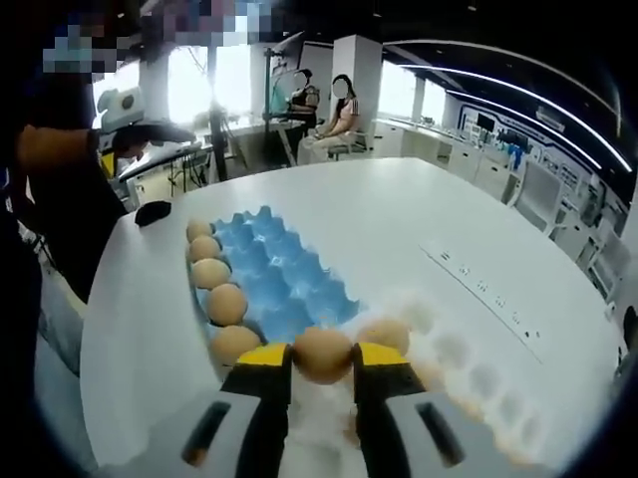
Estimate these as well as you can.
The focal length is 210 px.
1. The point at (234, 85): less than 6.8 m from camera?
yes
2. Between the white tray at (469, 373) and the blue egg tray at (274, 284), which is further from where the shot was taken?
the blue egg tray
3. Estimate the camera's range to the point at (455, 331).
0.16 m
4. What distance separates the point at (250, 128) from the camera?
1.61 m
